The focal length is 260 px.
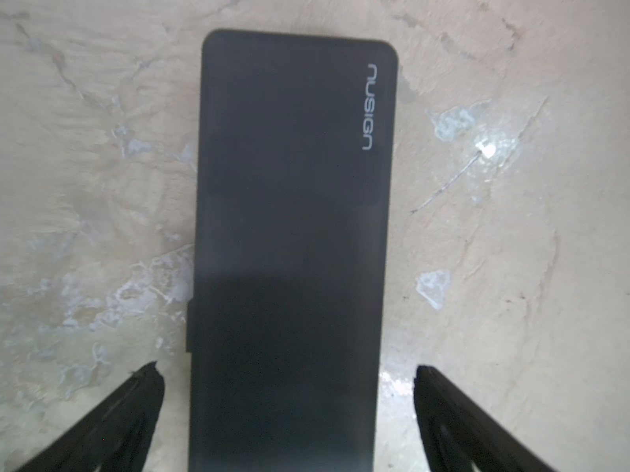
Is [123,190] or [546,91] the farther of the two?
[546,91]

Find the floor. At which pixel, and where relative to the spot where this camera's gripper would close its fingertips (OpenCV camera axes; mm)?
(47,163), offset (-106, -77, 6)

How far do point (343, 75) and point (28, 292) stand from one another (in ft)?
0.504

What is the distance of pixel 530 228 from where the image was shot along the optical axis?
13.2cm

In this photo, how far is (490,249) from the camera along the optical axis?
0.427 ft

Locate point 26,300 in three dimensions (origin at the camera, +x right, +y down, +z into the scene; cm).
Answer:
(-12.5, 2.6, 10.3)

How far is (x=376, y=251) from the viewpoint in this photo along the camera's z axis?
3.80 inches

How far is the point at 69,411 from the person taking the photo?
108 millimetres

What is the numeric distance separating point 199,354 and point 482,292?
0.125 metres

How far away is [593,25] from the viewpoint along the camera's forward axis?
0.130 metres

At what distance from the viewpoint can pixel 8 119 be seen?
99 mm

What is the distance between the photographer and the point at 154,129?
0.352ft

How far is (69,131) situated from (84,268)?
0.056 metres

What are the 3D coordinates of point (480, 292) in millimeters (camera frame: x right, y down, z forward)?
(76, 24, 131)

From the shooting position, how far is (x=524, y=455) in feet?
0.221

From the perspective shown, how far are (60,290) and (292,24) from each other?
148 mm

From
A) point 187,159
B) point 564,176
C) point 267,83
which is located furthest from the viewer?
point 564,176

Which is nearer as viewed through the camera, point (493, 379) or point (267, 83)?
point (267, 83)
